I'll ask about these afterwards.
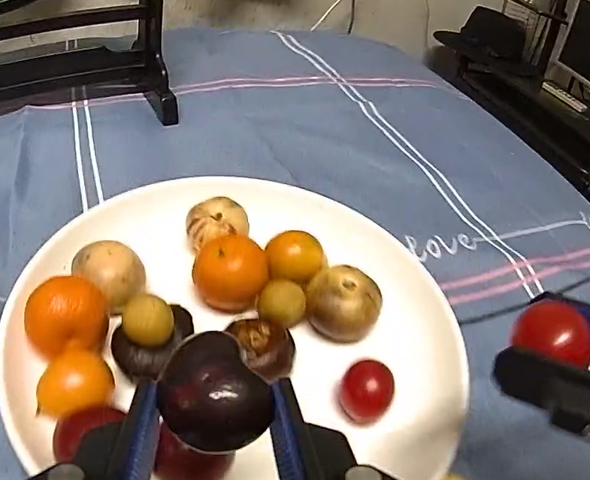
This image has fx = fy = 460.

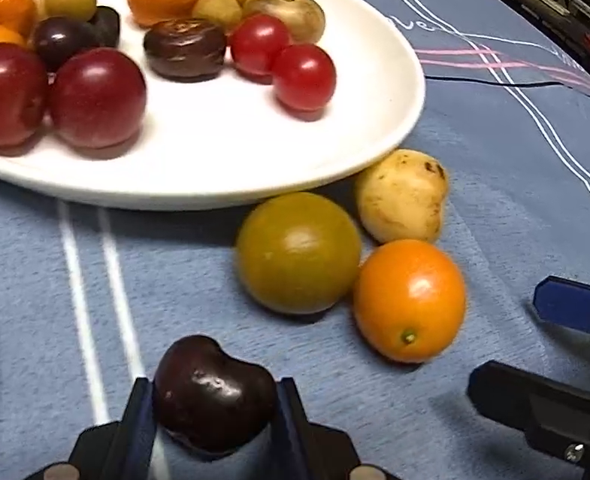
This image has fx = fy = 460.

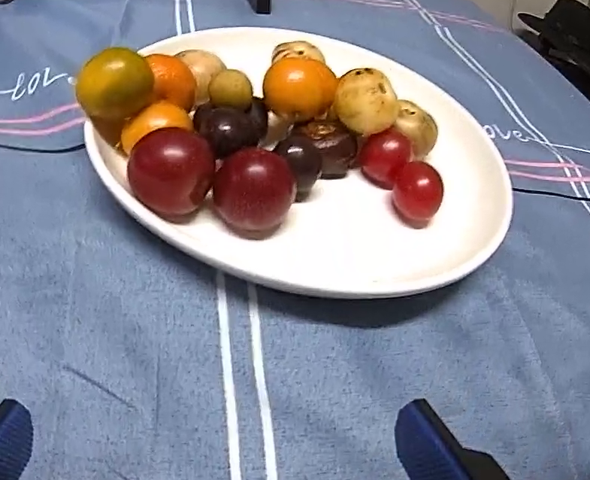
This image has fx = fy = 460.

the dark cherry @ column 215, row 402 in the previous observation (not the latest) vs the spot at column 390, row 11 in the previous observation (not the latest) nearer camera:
The dark cherry @ column 215, row 402 in the previous observation (not the latest).
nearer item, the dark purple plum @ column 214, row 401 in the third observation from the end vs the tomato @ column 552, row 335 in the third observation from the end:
The dark purple plum.
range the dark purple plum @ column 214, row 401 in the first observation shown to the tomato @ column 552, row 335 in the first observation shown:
0.103 m.
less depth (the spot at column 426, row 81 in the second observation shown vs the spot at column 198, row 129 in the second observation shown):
The spot at column 198, row 129 in the second observation shown.
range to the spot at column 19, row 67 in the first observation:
0.390 m.
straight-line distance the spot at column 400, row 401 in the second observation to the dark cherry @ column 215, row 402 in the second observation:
0.066 m.
